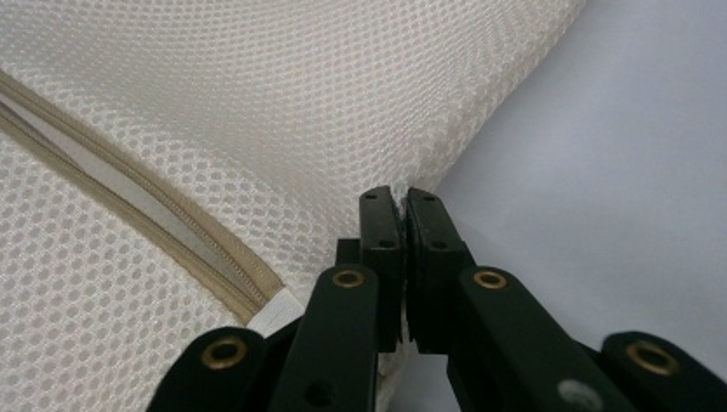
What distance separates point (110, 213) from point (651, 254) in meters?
0.16

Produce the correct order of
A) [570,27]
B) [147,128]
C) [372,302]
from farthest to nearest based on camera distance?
1. [570,27]
2. [147,128]
3. [372,302]

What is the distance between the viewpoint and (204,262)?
9.8 centimetres

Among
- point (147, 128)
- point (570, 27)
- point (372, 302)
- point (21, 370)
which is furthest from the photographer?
point (570, 27)

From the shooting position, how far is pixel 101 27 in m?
0.17

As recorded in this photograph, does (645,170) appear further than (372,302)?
Yes

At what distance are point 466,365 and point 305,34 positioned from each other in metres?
0.15

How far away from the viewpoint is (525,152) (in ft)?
0.44

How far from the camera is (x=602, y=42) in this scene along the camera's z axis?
152 millimetres

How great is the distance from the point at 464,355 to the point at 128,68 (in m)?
0.16

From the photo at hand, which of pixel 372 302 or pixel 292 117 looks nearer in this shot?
pixel 372 302

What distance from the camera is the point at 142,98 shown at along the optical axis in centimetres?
13.4

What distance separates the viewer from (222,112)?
0.14 m

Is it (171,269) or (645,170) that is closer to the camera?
(171,269)

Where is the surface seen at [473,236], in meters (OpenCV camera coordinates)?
(0.035, 0.010, 0.122)

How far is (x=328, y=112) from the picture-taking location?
13.6 centimetres

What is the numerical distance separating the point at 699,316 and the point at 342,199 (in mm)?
105

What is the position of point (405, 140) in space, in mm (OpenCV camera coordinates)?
(13, -20, 115)

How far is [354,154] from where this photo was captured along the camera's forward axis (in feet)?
0.40

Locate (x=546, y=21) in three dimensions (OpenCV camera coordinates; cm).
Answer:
(6.7, -6.7, 13.7)

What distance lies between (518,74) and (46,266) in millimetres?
149

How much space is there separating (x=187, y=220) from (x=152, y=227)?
0.01 metres

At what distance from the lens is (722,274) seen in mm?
109
